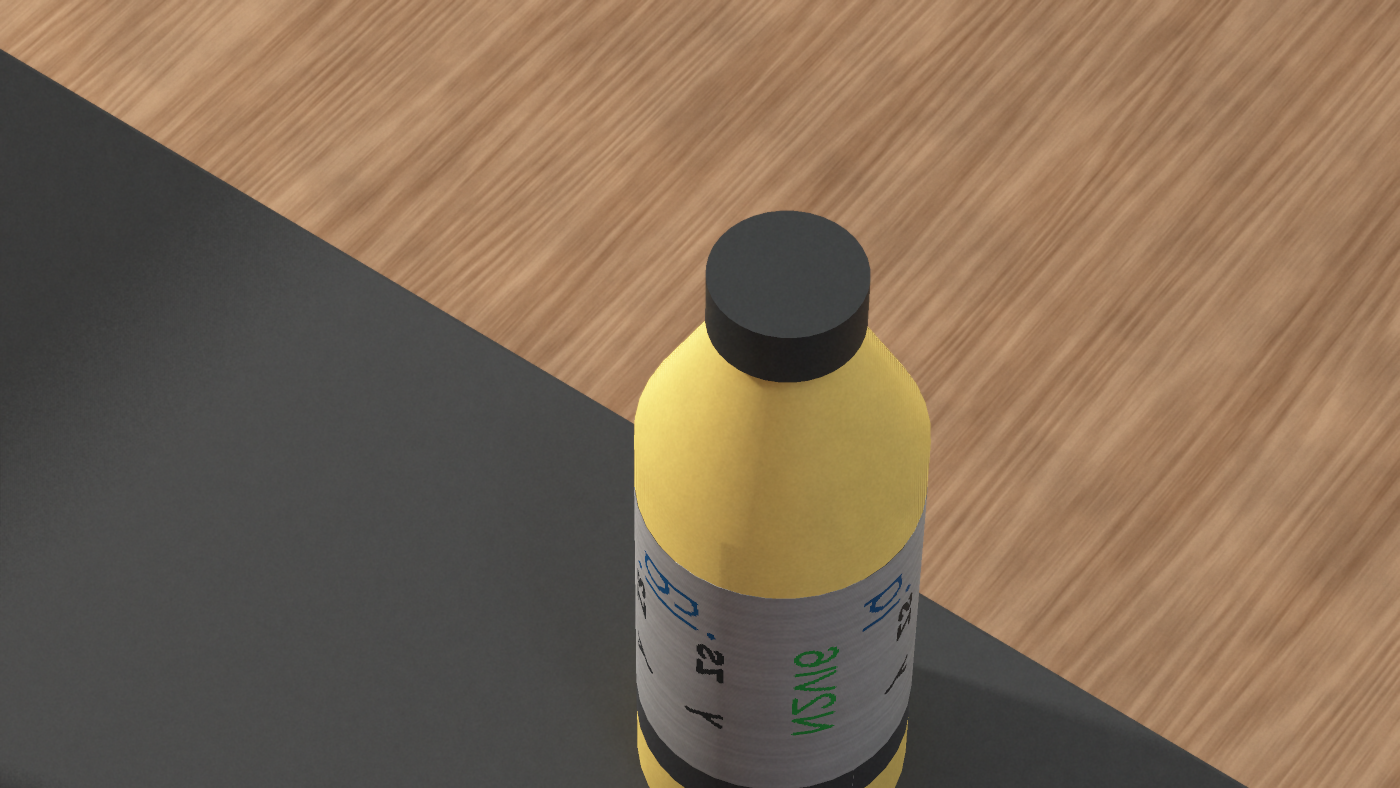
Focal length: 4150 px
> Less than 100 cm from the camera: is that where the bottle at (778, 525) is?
yes
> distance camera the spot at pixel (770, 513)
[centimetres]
Maybe 76.9 cm.
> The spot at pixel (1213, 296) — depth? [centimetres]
Looks like 214.9 cm.
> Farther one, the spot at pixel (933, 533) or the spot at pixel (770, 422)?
My answer is the spot at pixel (933, 533).
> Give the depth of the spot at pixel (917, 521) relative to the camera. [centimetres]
It's roughly 79.4 cm from the lens.
